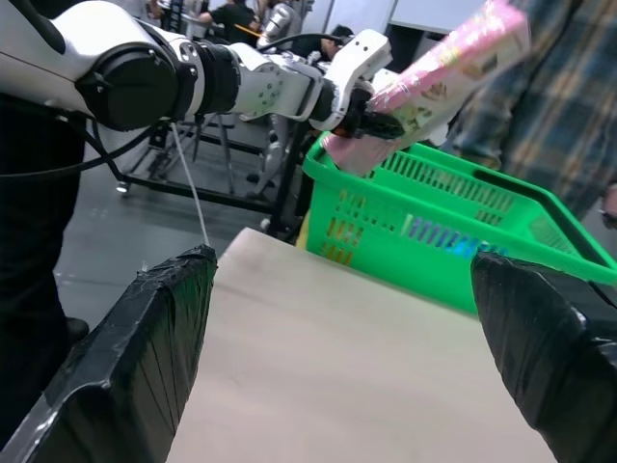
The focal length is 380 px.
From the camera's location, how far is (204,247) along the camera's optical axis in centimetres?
10.1

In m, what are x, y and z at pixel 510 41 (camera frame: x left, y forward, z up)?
(-0.209, 0.385, 0.196)

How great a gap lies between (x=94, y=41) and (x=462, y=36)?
1.152ft

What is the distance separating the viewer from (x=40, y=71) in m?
0.233

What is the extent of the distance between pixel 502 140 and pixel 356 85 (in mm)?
552

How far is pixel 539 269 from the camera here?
76mm

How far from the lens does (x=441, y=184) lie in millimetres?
717

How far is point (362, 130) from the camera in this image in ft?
1.496

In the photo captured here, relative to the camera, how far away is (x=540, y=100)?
2.566 ft

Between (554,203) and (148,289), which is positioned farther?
(554,203)

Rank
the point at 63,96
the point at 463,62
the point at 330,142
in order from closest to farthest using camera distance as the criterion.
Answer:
the point at 63,96 < the point at 463,62 < the point at 330,142

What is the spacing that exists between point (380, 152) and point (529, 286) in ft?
1.425

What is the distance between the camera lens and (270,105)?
1.288 feet

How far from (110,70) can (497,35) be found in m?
0.362

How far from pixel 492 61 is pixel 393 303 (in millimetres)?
295

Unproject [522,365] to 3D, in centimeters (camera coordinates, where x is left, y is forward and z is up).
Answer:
(-4.4, 7.6, -2.7)

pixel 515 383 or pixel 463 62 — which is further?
pixel 463 62

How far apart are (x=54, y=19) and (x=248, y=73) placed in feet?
0.506

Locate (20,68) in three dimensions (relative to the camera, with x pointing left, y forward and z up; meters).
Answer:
(0.174, 0.227, 0.100)

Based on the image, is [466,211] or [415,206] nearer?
[415,206]

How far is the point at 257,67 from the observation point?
35.3cm

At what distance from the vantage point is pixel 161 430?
0.066 meters

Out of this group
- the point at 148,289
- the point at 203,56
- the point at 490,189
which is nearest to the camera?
the point at 148,289
